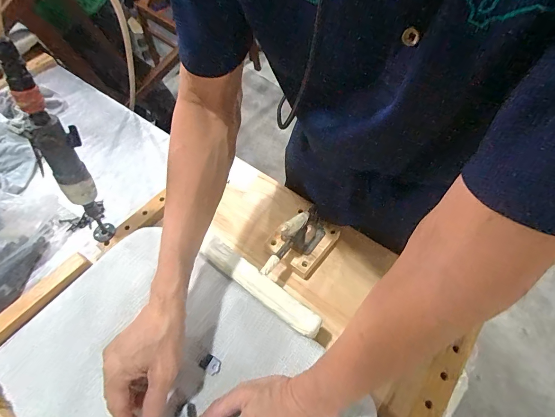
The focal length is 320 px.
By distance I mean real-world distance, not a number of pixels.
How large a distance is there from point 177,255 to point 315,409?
213mm

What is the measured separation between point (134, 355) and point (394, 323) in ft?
0.823

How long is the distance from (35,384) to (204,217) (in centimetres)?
29.1

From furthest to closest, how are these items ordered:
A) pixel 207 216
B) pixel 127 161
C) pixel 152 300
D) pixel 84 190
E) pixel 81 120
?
pixel 81 120 > pixel 127 161 > pixel 84 190 > pixel 207 216 > pixel 152 300

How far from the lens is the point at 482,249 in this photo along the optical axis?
176 mm

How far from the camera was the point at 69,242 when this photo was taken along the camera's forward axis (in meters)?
0.580

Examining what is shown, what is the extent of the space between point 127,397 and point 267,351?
0.157 meters

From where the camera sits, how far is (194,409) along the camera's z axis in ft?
1.195

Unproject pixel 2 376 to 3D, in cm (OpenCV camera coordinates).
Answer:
(-34.3, 20.9, 40.4)

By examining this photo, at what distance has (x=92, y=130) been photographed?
0.738 m

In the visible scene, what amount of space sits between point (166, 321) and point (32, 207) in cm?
45.2

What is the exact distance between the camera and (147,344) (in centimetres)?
32.3

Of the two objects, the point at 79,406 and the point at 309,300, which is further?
the point at 309,300

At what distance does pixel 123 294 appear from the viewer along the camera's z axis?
45.3 cm

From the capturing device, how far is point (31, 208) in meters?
0.603

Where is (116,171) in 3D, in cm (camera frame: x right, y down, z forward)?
(-33.3, -7.6, 66.9)

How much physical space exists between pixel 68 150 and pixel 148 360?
282 millimetres

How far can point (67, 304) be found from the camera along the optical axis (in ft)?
1.474

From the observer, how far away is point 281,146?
1658mm

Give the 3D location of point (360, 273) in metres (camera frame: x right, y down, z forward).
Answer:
(0.132, 0.104, 0.517)

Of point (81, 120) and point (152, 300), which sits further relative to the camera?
point (81, 120)

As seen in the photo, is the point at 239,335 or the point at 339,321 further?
the point at 339,321

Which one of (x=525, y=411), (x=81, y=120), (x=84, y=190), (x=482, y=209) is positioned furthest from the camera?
(x=525, y=411)
